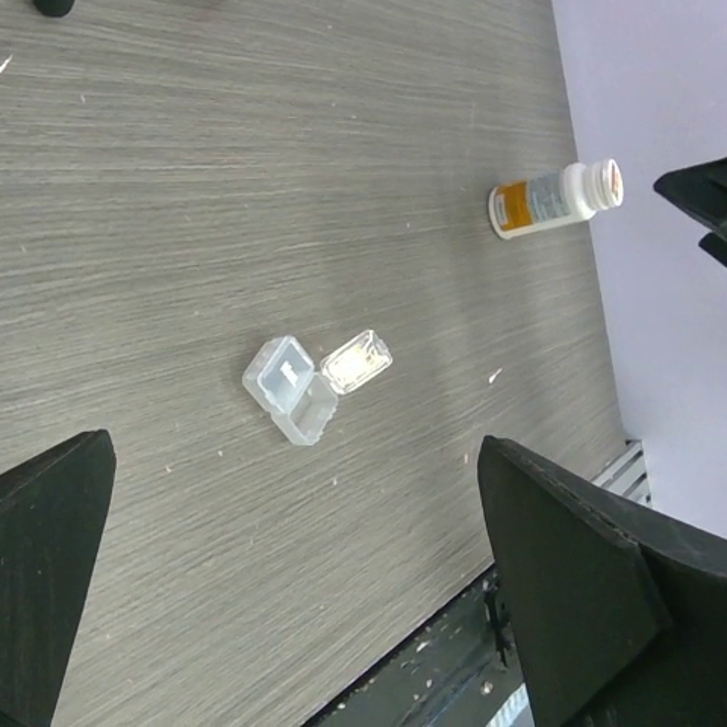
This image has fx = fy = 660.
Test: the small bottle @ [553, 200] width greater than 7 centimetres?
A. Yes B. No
B

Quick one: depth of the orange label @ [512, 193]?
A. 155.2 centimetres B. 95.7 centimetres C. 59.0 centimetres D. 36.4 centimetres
C

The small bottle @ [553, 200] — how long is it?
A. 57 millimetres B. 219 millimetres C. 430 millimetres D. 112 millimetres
D

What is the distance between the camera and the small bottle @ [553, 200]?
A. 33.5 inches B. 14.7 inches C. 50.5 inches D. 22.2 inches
D

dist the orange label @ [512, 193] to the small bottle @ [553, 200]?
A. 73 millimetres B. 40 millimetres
B

